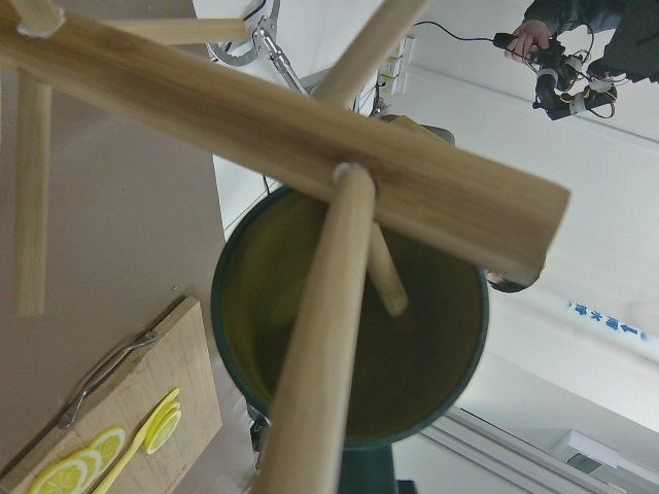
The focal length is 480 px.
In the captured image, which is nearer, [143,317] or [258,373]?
[258,373]

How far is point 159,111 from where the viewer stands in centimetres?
13.6

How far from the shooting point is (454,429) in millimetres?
541

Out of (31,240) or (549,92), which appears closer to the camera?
(31,240)

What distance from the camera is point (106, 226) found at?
394 millimetres

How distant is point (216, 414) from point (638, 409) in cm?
235.9

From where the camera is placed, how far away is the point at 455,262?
0.513 feet

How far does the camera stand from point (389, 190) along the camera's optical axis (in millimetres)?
113

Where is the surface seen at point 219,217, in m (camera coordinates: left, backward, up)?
(0.125, -0.545, 0.037)

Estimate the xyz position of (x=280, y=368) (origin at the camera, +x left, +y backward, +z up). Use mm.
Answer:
(19, -184, -46)

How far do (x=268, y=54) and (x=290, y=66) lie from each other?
0.04m

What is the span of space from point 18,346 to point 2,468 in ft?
0.40

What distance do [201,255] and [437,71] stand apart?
2.16 metres

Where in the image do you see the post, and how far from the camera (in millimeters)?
[207, 98], 129 millimeters

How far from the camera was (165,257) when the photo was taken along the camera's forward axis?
1.587 feet

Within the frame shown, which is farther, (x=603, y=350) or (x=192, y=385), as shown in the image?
(x=603, y=350)

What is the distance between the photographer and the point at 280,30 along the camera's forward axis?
0.69 m

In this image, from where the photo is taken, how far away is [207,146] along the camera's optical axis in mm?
135
